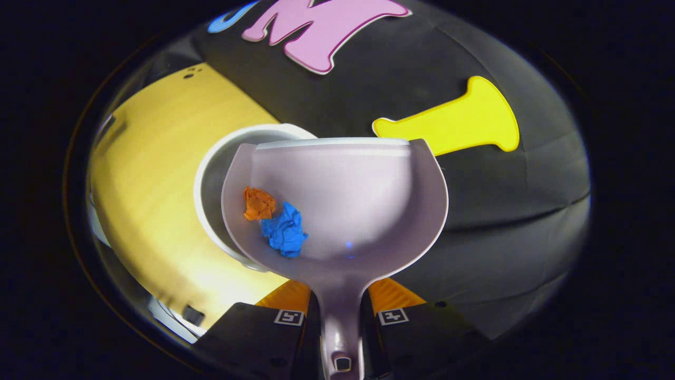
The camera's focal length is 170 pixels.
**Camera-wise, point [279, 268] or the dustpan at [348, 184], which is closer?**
point [279, 268]

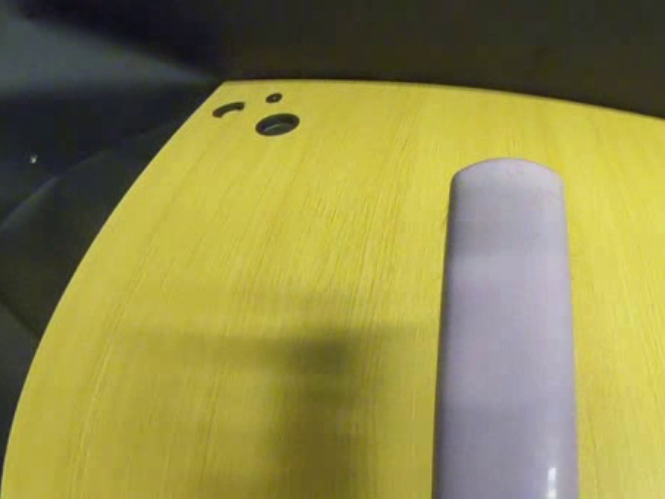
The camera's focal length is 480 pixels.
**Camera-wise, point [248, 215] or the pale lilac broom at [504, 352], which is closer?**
the pale lilac broom at [504, 352]

